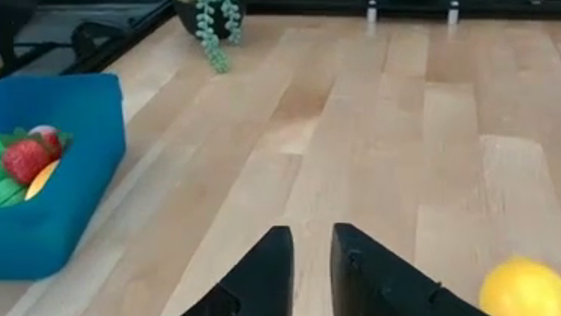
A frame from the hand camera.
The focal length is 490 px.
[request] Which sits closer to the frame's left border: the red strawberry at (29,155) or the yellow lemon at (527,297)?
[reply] The red strawberry
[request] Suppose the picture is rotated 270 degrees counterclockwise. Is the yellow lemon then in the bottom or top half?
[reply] Bottom
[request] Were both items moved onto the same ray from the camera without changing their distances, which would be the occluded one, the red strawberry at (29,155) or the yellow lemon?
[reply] The red strawberry
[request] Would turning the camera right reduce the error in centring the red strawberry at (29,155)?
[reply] No
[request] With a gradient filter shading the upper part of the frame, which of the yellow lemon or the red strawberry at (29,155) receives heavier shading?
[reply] The red strawberry
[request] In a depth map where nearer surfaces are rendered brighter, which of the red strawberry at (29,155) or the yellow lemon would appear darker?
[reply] The red strawberry
